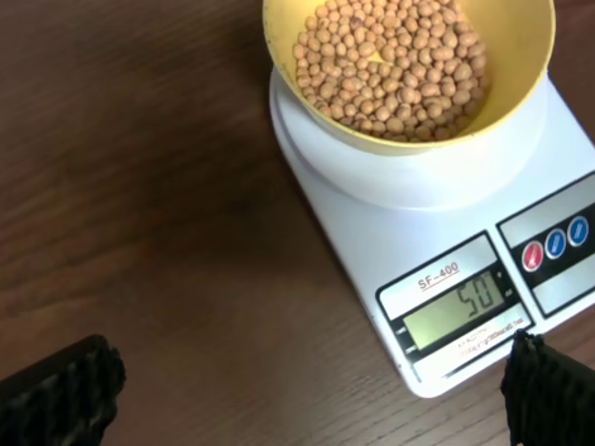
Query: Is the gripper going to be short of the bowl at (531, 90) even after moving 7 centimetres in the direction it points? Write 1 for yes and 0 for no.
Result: 1
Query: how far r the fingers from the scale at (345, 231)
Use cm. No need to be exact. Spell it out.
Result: Twelve centimetres.
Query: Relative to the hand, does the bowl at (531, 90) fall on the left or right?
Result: Right.
